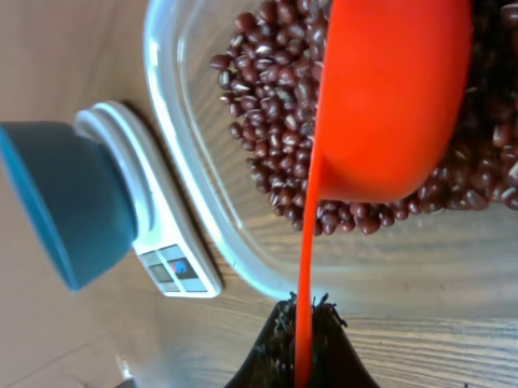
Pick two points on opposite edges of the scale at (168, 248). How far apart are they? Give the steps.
Real span: about 21.3 cm
Edges: (99, 104), (195, 297)
Span in the image = sqrt((195 - 99)^2 + (297 - 104)^2) = 216 px
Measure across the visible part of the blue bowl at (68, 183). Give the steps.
Real span: about 13.9 cm
Edges: (36, 122), (110, 266)
Span in the image = sqrt((110 - 36)^2 + (266 - 122)^2) = 162 px
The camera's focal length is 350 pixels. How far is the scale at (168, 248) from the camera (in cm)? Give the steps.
Distance from the camera = focal length * real span / span in the image = 350 * 21.3 / 216 = 34.5 cm
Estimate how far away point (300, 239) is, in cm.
23.1
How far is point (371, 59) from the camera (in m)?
0.083
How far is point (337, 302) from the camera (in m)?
0.226
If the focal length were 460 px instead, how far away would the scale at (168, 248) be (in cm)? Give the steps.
Distance from the camera = focal length * real span / span in the image = 460 * 21.3 / 216 = 45.4 cm
